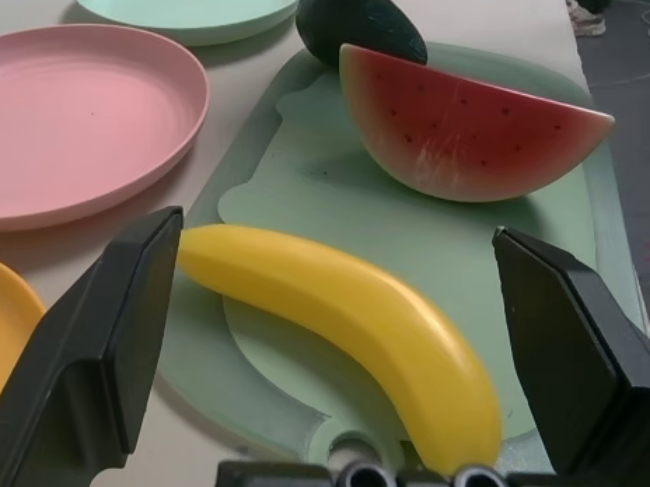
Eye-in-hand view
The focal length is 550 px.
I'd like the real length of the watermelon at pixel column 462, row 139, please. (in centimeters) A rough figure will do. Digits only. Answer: 11
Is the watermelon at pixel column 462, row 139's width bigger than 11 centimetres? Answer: No.
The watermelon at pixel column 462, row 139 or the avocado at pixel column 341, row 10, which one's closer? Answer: watermelon
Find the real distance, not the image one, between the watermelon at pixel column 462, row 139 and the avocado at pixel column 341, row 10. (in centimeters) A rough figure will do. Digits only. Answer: 13
